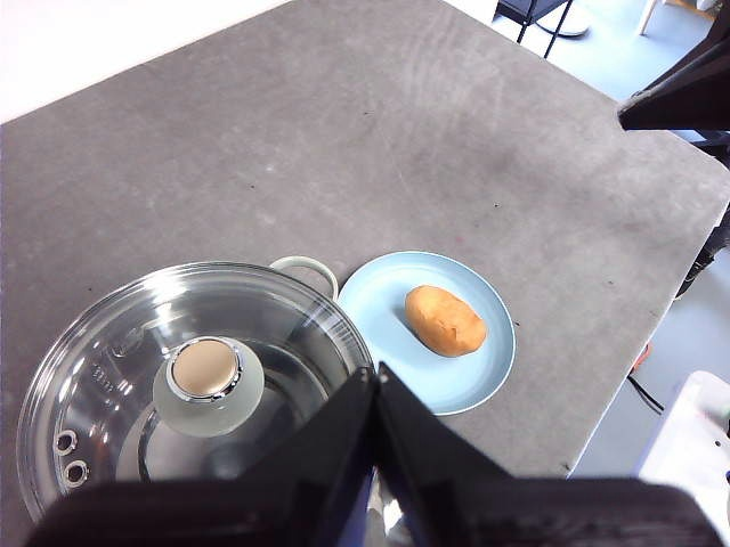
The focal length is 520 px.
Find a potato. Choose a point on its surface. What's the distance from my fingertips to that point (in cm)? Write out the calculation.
Where the fingertips would meet: at (373, 378), depth: about 13.3 cm
Potato: at (445, 324), depth: about 53.2 cm
Ahead = object depth - fingertip depth = 53.2 - 13.3 = 39.9 cm
Right of the fingertips: about 7.4 cm
Down from the fingertips: about 2.5 cm
Total distance = sqrt(ahead^2 + right^2 + down^2) = sqrt(39.9^2 + 7.4^2 + 2.5^2) = 40.7 cm
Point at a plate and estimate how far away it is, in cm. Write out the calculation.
Pixel: (452, 384)
Opposite edges: (363, 266), (503, 382)
Apparent size = sqrt((503 - 363)^2 + (382 - 266)^2) = 182 px
True size: about 20.3 cm
Depth = focal length * true size / apparent size = 520 * 20.3 / 182 = 58.0 cm
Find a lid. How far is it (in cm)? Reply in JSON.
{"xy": [196, 367], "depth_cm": 33.2}
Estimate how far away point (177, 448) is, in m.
0.428
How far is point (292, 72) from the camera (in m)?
0.822
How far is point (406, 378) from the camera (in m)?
0.548
